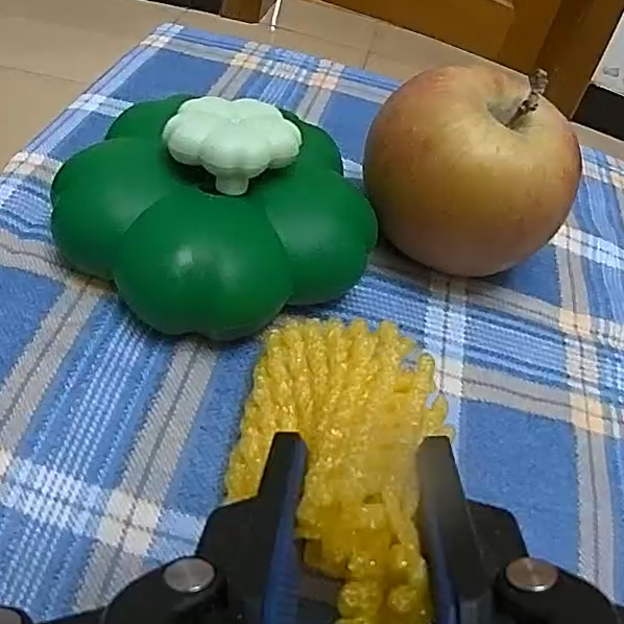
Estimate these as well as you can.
<question>Which border of the frame, left or right, lies furthest from the green flower-shaped box @ 206,261?</question>
<answer>right</answer>
<question>If you stood behind the camera looking the way it points, which hand would be on the side of the apple @ 472,162: right or left?</question>
<answer>right</answer>
<question>Suppose the image were accidentally flipped top-to-bottom. On which side of centre would the apple @ 472,162 then be, left or right?</question>
<answer>right</answer>
